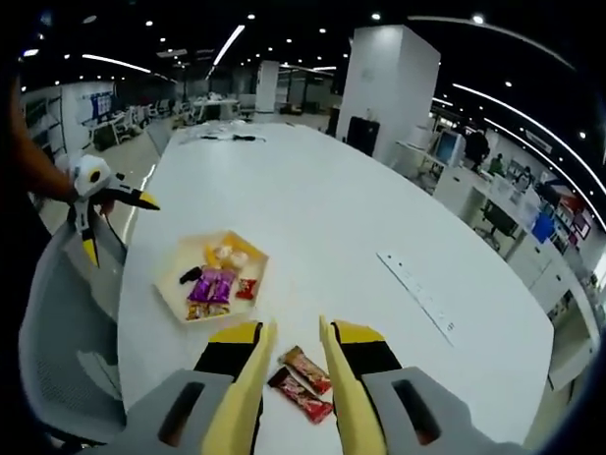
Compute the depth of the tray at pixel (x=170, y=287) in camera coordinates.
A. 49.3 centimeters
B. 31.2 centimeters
B
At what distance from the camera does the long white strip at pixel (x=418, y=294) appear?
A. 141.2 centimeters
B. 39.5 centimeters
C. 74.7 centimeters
B
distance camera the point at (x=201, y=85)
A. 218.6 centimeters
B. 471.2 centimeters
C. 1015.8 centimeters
B
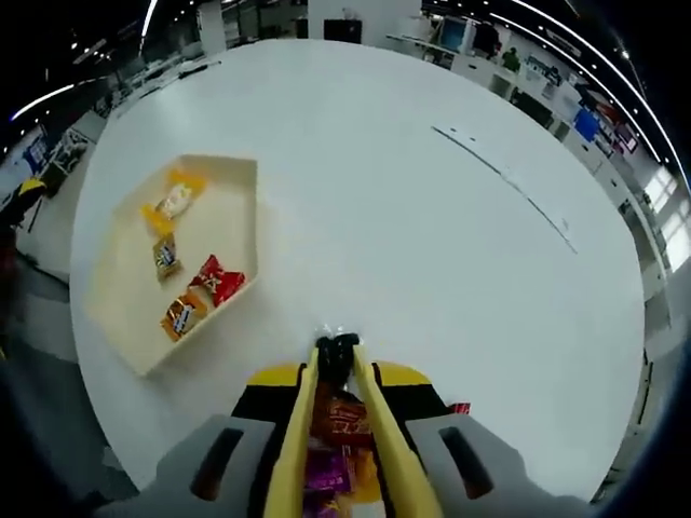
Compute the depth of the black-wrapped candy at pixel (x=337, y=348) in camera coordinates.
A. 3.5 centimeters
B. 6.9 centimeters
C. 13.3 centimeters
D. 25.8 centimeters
C
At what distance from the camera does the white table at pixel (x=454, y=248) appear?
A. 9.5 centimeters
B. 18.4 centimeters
B
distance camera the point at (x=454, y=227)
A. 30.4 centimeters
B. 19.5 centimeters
B
